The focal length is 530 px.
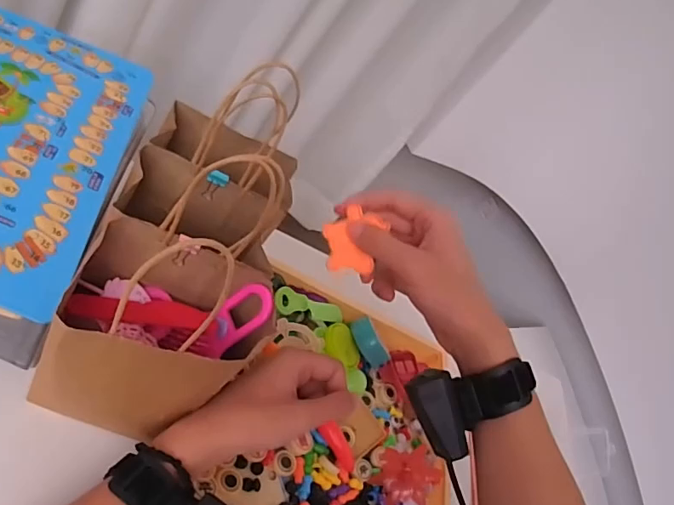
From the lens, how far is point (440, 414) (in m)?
0.37

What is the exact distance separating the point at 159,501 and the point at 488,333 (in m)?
0.25

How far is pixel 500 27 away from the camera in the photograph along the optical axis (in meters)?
0.94

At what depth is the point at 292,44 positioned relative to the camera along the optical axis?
830 millimetres

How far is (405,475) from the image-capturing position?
1.637 ft

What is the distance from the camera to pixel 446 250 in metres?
0.38

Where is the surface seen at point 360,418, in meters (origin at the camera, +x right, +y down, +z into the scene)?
(0.029, 0.168, 0.523)

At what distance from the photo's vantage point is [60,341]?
10.12 inches

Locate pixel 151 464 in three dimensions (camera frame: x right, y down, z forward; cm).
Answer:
(-11.2, 13.5, 29.7)

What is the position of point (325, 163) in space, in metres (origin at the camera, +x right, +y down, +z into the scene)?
(-0.024, -0.197, 1.168)

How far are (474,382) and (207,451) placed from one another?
7.60 inches

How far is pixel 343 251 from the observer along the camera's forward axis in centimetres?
41.7

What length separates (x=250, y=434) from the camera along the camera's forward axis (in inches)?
13.12

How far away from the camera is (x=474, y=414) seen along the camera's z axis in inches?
14.65
